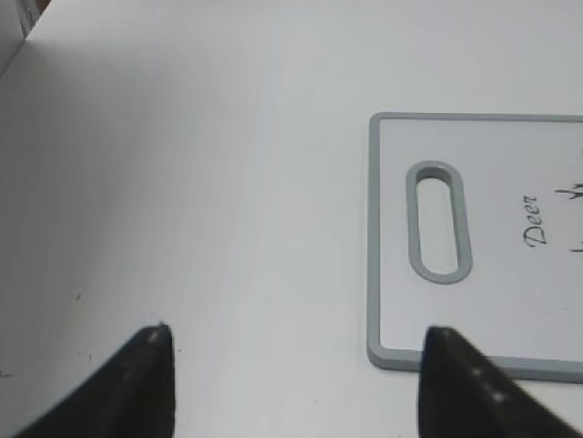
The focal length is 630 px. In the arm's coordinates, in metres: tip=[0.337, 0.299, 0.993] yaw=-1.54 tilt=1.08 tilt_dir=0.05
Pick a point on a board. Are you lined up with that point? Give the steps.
Board: at (537, 297)
Going straight down, the gripper lands: below the image
Offset right in the image ≈ 0.149 m
Offset up in the image ≈ 0.166 m
Image right, in the arm's axes = (cos(yaw), sin(yaw)) = (cos(-1.54), sin(-1.54)) = (0.031, -1.000)
Image up, in the arm's axes = (-sin(yaw), cos(yaw)) = (1.000, 0.031)
Move = offset right · image right + offset up · image up = 0.149 · (0.031, -1.000) + 0.166 · (1.000, 0.031) = (0.171, -0.144) m
Target = tip + move = (0.337, 0.299) + (0.171, -0.144) = (0.508, 0.155) m
Length of the move = √(0.171² + (-0.144)²) = 0.224 m
Lined up (within 0.02 m)? 0.224 ≥ 0.02, so no
